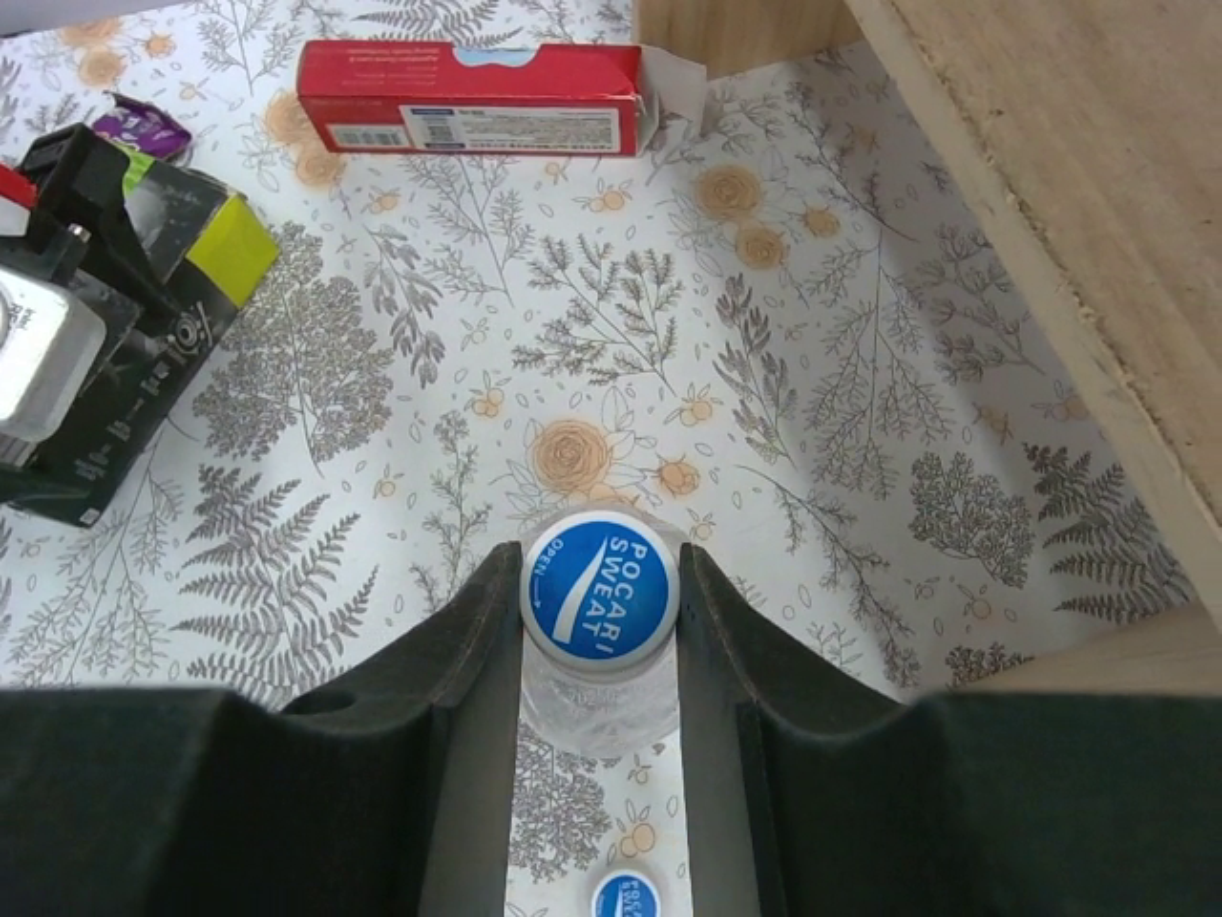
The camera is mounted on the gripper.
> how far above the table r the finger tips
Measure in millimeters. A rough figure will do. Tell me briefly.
The fingertips are 211 millimetres off the table.
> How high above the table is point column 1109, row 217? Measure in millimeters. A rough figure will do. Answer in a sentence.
Relative to the table, the height of point column 1109, row 217 is 214 millimetres.
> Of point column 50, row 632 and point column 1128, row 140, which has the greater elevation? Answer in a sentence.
Of point column 50, row 632 and point column 1128, row 140, point column 1128, row 140 is higher.
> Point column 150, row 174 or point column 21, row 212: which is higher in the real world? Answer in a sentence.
Of point column 150, row 174 and point column 21, row 212, point column 21, row 212 is higher.
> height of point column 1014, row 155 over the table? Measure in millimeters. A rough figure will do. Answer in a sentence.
Relative to the table, the height of point column 1014, row 155 is 214 millimetres.
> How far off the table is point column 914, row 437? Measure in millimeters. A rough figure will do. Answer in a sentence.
Relative to the table, the height of point column 914, row 437 is 0 millimetres.
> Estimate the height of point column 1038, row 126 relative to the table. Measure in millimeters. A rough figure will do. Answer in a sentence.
Measured up from the table, point column 1038, row 126 is at 214 millimetres.
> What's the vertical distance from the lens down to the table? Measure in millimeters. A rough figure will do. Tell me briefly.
The lens's height over the table is 358 millimetres.
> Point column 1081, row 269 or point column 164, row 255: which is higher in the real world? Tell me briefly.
The one that's higher is point column 1081, row 269.
